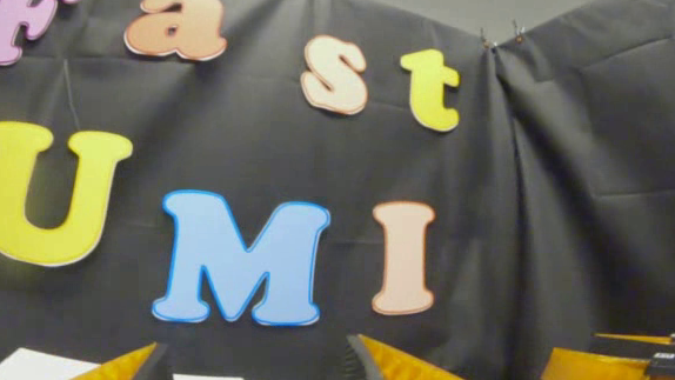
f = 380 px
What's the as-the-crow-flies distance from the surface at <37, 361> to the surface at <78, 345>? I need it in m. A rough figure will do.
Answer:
They're about 0.13 m apart.
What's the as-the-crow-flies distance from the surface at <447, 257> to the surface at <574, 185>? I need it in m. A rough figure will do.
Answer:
They're about 0.44 m apart.
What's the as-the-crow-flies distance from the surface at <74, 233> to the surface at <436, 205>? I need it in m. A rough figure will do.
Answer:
They're about 0.88 m apart.
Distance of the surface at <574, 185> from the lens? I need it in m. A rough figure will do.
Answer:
Estimated at 0.91 m.
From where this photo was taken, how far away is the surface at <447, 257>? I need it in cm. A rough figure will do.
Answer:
Estimated at 98 cm.
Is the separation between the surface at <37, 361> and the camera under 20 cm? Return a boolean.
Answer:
false
